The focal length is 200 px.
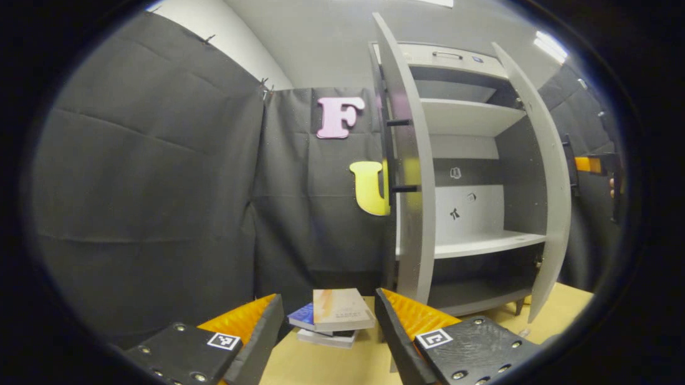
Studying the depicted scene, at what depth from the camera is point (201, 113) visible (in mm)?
643

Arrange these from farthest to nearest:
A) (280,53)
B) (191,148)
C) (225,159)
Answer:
1. (280,53)
2. (225,159)
3. (191,148)

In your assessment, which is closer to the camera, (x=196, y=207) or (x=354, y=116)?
(x=196, y=207)

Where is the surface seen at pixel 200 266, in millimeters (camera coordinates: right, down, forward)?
(-557, 338, 592)

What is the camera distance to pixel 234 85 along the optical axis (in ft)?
2.743

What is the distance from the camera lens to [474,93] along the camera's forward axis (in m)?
0.564

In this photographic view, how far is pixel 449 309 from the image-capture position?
1.274 ft

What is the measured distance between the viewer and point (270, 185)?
993 mm

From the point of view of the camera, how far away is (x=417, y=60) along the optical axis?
509 millimetres

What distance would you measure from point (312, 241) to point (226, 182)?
1.755 ft

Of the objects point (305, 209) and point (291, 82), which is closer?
point (305, 209)

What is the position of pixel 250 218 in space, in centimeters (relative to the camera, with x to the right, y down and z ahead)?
(-47.7, 15.8, 94.8)

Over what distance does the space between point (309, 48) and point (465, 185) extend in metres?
2.542

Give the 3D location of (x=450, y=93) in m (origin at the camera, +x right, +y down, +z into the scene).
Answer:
(0.439, -0.442, 0.613)

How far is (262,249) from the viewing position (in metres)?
0.944

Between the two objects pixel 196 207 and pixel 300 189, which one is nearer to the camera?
pixel 196 207

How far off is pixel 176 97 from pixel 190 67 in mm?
217

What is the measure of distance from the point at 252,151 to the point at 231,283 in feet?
2.611

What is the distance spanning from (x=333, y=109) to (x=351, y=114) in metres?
0.124

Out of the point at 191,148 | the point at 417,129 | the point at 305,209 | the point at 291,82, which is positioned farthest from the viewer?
the point at 291,82

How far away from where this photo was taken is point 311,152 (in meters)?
1.048

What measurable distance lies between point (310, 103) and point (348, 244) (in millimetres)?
978

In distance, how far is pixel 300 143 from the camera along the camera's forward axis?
106.4cm
